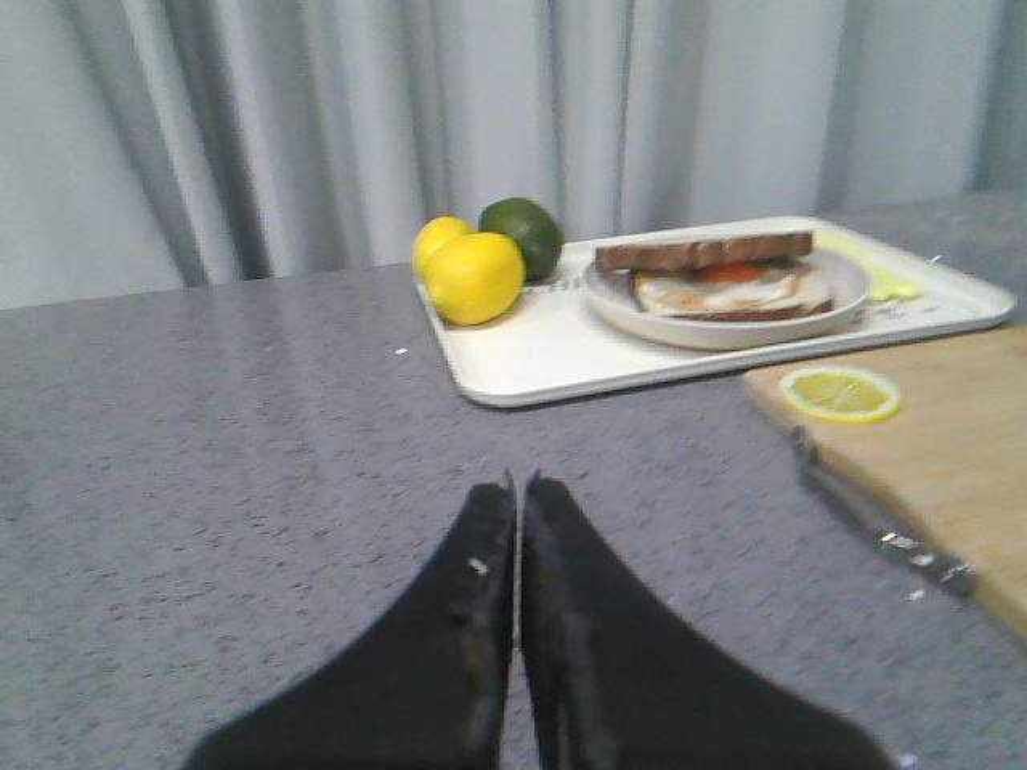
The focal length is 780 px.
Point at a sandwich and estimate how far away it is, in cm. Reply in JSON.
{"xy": [746, 276], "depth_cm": 55.1}
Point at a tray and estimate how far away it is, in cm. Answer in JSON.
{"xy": [551, 352], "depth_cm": 52.5}
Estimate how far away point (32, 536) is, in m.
0.38
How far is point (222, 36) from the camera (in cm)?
63.4
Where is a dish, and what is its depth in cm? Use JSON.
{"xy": [846, 287], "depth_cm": 55.2}
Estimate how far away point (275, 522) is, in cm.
37.4
